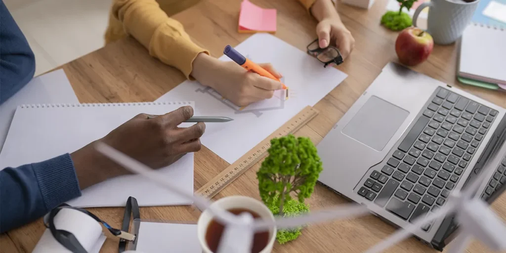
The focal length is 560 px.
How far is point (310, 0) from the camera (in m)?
1.330
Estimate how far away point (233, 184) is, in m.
0.985
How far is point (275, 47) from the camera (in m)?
1.260
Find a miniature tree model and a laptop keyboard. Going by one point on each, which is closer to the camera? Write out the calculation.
Miniature tree model: pixel (289, 178), depth ≈ 81.2 cm
Laptop keyboard: pixel (430, 156), depth ≈ 101.6 cm
Compare the depths: 81.2 < 101.6
Closer: miniature tree model
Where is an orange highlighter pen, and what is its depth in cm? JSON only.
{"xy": [248, 64], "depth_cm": 110.9}
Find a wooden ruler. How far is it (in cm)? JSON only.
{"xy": [254, 154], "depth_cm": 102.8}
